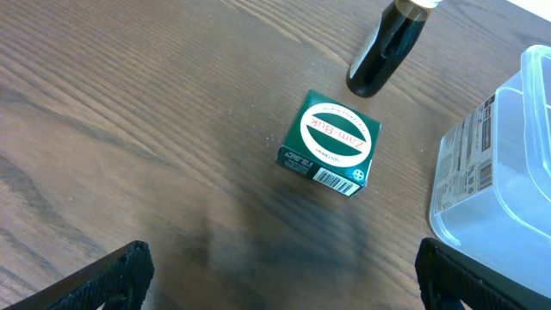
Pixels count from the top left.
Question: Which side of the container at (491,202) are the jaws on in the picture, left or right?
A: right B: left
Answer: B

Question: On which side of the small bottle do the gripper's jaws appear in the photo, left or right?
A: left B: right
Answer: A

Question: Could you check if the container at (491,202) is to the left or right of the green square box at (325,151) in this image?
A: right B: left
Answer: A

Question: Compared to the small bottle, is the container at (491,202) down or up on screen?
A: up B: down
Answer: B

Question: In the image, should the small bottle move up or down to reach the green square box at (325,151)?
A: up B: down
Answer: B

Question: If the gripper travels 100 mm the way it's pointing, do its fingertips pass the point level with the container at (491,202)?
A: No B: Yes
Answer: B

